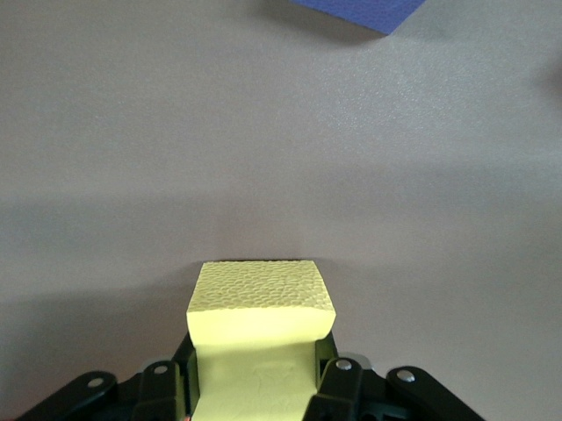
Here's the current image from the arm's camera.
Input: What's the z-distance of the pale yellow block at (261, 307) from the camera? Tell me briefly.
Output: Looks like 125 mm.
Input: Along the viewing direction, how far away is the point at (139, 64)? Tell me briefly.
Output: I'd estimate 173 mm.
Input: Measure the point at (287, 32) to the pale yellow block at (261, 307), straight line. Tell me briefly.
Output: roughly 139 mm
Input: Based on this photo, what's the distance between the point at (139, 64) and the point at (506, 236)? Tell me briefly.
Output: Roughly 232 mm.
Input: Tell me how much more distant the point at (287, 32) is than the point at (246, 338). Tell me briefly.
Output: 51 mm, approximately.
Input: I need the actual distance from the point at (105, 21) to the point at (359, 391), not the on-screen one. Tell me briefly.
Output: Around 200 mm.
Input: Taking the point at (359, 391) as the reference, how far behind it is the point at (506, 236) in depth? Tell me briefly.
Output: 104 mm.
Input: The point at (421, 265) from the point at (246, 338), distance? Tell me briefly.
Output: Somewhere around 127 mm.
